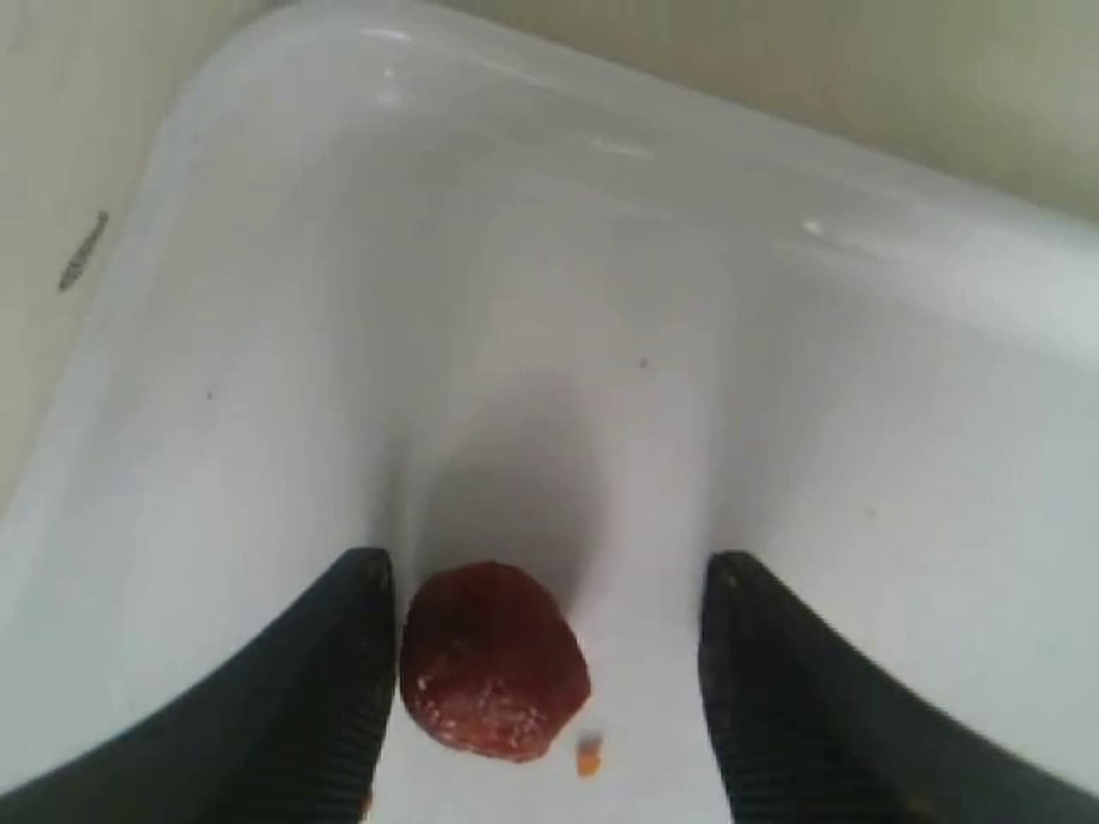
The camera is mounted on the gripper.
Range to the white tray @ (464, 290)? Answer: 13.4 cm
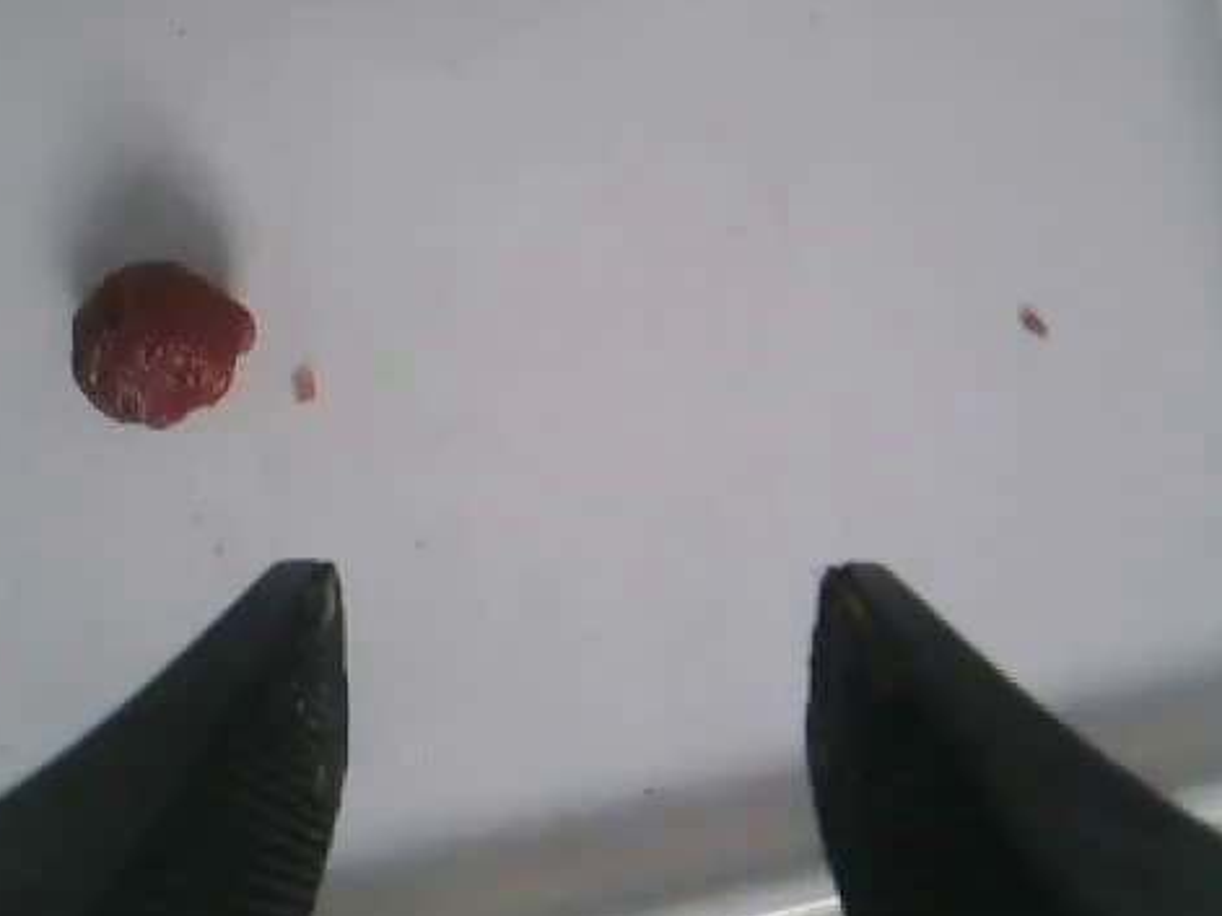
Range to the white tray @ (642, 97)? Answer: 21.2 cm
